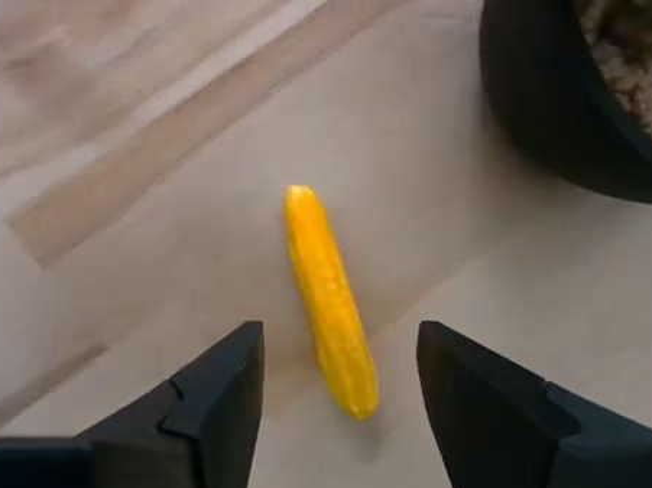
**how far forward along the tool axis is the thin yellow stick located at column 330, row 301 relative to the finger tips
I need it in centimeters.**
2

